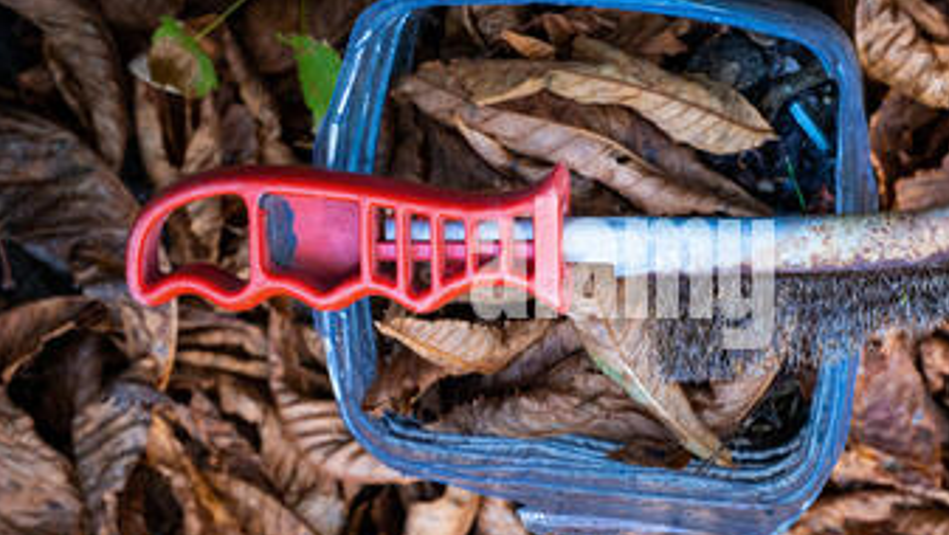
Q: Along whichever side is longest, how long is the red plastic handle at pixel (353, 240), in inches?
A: 4.3
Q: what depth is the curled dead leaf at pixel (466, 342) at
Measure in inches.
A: 11.6
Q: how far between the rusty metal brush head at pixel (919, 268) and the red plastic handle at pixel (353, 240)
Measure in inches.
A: 5.9
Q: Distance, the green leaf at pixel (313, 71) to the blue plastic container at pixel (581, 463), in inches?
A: 5.6
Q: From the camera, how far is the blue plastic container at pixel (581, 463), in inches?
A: 12.5
